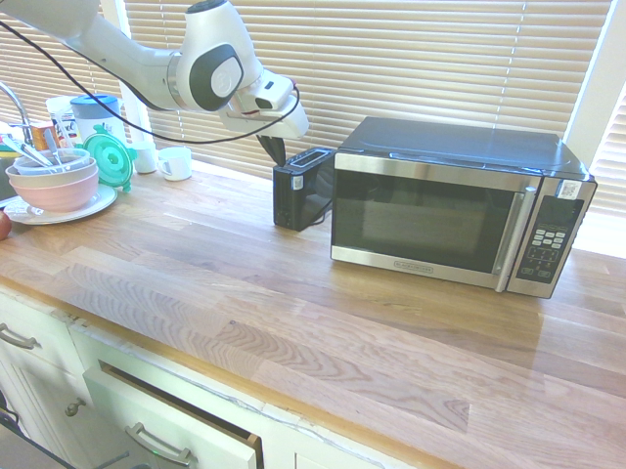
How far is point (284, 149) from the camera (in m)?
0.825
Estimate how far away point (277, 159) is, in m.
0.841
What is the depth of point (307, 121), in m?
0.725
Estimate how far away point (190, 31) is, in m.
0.574
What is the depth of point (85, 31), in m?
0.446
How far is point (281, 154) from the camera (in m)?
0.822
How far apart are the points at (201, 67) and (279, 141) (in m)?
0.258
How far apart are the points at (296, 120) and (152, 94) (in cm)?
24.2
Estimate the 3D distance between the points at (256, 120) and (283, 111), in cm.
8.7
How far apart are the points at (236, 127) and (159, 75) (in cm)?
22.4
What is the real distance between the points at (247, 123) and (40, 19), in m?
0.400
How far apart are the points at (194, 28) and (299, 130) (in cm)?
23.5
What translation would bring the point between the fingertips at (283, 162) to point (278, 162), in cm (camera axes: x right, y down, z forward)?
-1.0, 0.2, -1.0
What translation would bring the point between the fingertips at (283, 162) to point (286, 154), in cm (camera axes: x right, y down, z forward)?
0.8, -1.4, -1.7
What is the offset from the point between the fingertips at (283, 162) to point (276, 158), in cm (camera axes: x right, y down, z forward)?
-1.3, -0.5, -2.0
